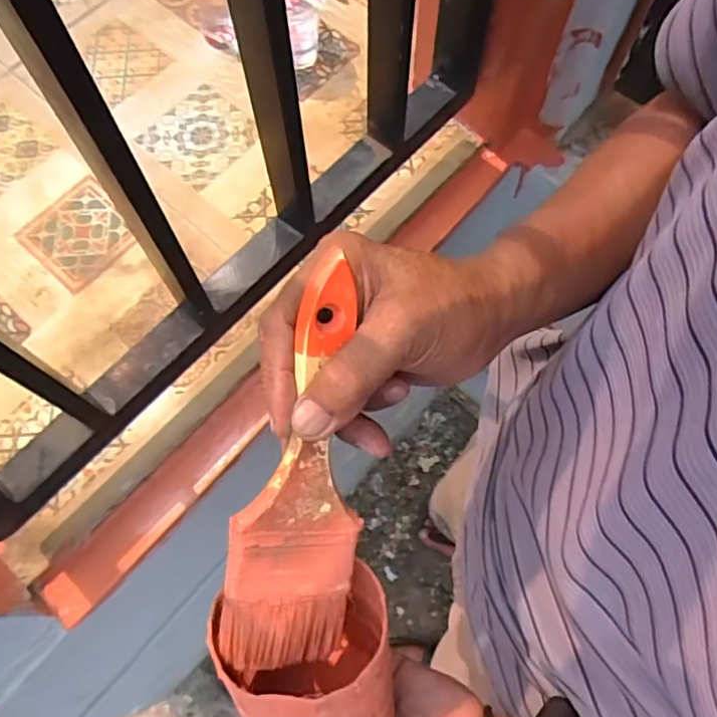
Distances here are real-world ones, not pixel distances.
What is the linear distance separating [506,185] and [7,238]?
0.573m

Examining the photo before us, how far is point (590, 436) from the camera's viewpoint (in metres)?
0.316

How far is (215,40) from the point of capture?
2.541 feet

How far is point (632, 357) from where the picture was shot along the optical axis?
0.289m

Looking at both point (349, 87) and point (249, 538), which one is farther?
point (349, 87)

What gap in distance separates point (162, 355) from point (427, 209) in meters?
0.333

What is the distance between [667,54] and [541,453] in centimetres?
23.9

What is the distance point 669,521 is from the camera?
254mm

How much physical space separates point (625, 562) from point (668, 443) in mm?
63

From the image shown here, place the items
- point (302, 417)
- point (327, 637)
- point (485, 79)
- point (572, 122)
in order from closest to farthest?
point (302, 417), point (327, 637), point (485, 79), point (572, 122)

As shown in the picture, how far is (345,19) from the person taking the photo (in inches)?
31.27

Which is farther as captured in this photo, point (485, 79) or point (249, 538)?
point (485, 79)

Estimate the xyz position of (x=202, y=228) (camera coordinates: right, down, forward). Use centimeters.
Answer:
(-17.0, -14.1, 68.4)

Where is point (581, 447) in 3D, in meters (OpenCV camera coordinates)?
(0.113, 0.045, 0.321)

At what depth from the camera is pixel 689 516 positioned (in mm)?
246

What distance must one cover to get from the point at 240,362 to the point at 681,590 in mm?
463

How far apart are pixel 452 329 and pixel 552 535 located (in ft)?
0.400

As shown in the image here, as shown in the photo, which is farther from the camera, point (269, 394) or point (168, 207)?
point (168, 207)

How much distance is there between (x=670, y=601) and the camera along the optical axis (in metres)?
0.260

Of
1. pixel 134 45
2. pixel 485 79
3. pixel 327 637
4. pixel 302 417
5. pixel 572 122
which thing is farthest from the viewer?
pixel 134 45

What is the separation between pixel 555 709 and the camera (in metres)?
0.409

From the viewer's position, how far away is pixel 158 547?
596 mm

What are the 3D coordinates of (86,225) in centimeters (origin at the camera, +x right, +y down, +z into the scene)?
(-29.6, -14.5, 68.4)
